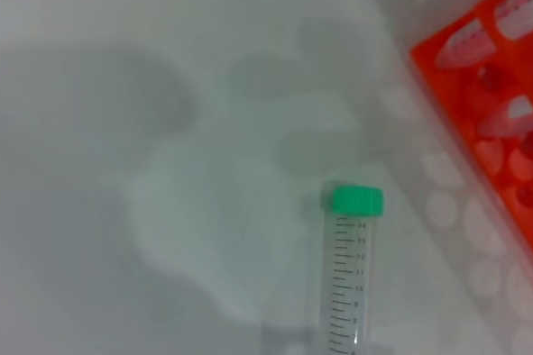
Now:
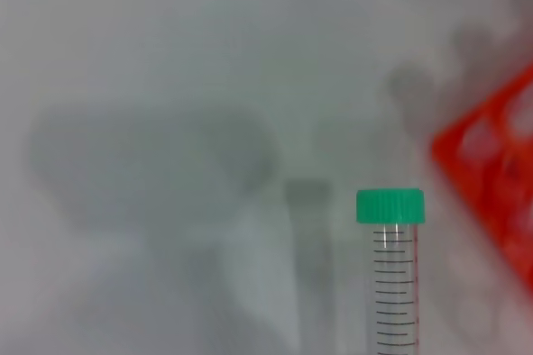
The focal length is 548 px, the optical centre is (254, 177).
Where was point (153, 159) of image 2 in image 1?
[139, 42]
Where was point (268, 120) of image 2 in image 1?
[257, 12]
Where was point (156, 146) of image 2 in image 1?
[142, 28]
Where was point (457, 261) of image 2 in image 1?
[429, 164]
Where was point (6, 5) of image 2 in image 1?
out of view
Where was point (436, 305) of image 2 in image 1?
[409, 204]
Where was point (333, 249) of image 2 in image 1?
[316, 146]
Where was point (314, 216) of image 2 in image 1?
[299, 113]
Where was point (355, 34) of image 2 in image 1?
out of view
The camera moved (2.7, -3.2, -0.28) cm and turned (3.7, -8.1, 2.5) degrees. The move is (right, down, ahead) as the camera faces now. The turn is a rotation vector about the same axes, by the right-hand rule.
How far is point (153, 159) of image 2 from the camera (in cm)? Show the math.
Match in image 1: (139, 42)
Lens distortion: small
With the camera's turn undone = (139, 42) rotated by (-3.7, 8.1, -2.5) degrees = (214, 85)
Parallax in y = 85 - 159 = -74 px
Pixels from centre = 85 - 177 = -92 px
Depth = (focal length * move down - pixels from centre * move ahead) / parallax = (548 * (-3.2) - (-92) * (-0.28)) / (-74) = (-1753.6 - 25.76) / (-74) = -1779.36 / (-74) = 24.0 cm
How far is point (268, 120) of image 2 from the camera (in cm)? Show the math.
Match in image 1: (257, 12)
Lens distortion: small
With the camera's turn undone = (257, 12) rotated by (-3.7, 8.1, -2.5) degrees = (328, 47)
Parallax in y = 47 - 120 = -73 px
Pixels from centre = 47 - 177 = -130 px
Depth = (focal length * move down - pixels from centre * move ahead) / parallax = (548 * (-3.2) - (-130) * (-0.28)) / (-73) = (-1753.6 - 36.4) / (-73) = -1790 / (-73) = 24.5 cm
